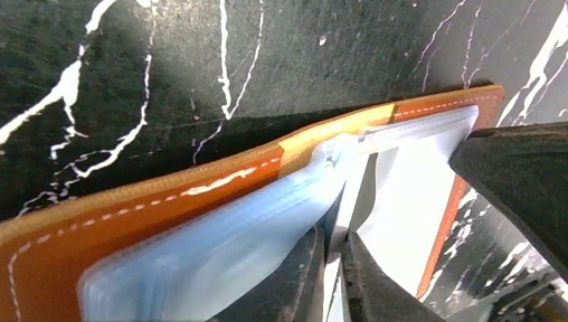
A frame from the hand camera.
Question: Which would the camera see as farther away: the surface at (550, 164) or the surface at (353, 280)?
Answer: surface at (550, 164)

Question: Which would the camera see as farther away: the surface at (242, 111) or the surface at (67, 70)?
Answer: surface at (242, 111)

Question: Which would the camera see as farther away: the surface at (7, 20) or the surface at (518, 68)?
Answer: surface at (518, 68)

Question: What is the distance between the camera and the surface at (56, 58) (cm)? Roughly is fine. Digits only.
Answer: 8

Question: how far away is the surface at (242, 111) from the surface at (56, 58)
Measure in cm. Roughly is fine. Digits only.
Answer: 4

